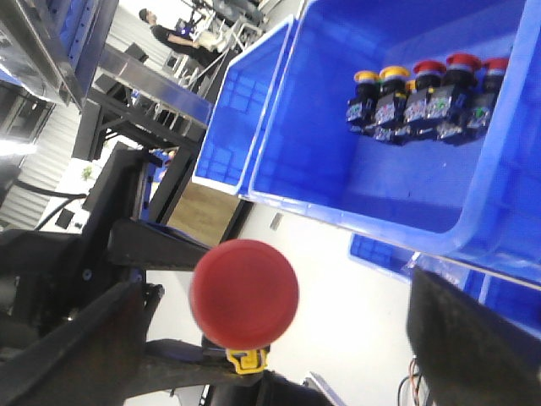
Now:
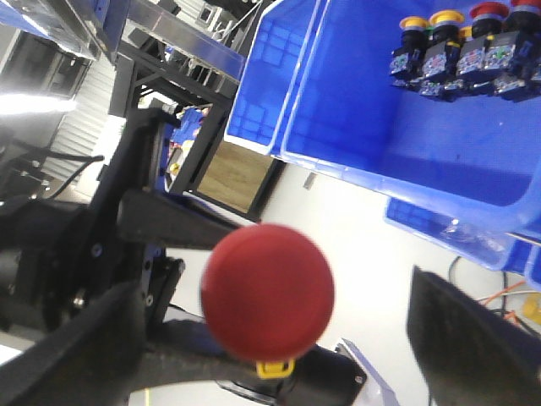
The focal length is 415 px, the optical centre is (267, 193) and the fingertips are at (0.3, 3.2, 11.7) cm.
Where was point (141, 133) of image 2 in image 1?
[128, 171]
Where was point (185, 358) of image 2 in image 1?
[169, 365]
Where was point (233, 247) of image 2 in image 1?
[217, 257]
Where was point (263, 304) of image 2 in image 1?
[239, 302]
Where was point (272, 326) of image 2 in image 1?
[247, 319]
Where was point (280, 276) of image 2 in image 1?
[252, 280]
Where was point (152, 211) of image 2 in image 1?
[139, 238]
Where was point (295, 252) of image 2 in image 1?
[267, 260]
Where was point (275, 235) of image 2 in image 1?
[251, 248]
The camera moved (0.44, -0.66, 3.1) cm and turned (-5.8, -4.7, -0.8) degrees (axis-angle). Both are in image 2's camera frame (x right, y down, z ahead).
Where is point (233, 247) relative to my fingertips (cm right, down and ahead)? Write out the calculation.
Same point in image 1: (217, 257)
Lens distortion: small
With the camera's turn undone = (217, 257) rotated by (5.8, 4.7, 0.8) degrees = (251, 214)
Parallax in y = 214 - 247 = -33 px
Pixels from centre = 214 - 193 = 21 px
Depth = (focal length * move down - pixels from centre * move ahead) / parallax = (415 * (-0.66) - 21 * 3.1) / (-33) = (-273.9 - 65.1) / (-33) = -339 / (-33) = 10.3 cm
Right of the camera = (x - centre x) * depth / focal length = (233 - 267) * 10.3 / 415 = -0.8 cm
Down from the camera = (y - centre y) * depth / focal length = (247 - 193) * 10.3 / 415 = 1.3 cm
Offset = (right, down, depth) - fingertips = (-0.8, 1.3, 10.3) - (0.3, 3.2, 11.7) = (-1.1, -1.9, -1.4) cm
Between the fingers? no
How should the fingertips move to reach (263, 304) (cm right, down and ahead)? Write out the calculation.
Same point in image 1: (239, 302)
Lens distortion: small
With the camera's turn undone = (239, 302) rotated by (5.8, 4.7, 0.8) degrees = (272, 258)
Parallax in y = 258 - 304 = -46 px
Pixels from centre = 258 - 193 = 65 px
Depth = (focal length * move down - pixels from centre * move ahead) / parallax = (415 * (-0.66) - 65 * 3.1) / (-46) = (-273.9 - 201.5) / (-46) = -475.4 / (-46) = 10.3 cm
Right of the camera = (x - centre x) * depth / focal length = (263 - 267) * 10.3 / 415 = -0.1 cm
Down from the camera = (y - centre y) * depth / focal length = (304 - 193) * 10.3 / 415 = 2.8 cm
Offset = (right, down, depth) - fingertips = (-0.1, 2.8, 10.3) - (0.3, 3.2, 11.7) = (-0.4, -0.4, -1.4) cm
Between the fingers? yes
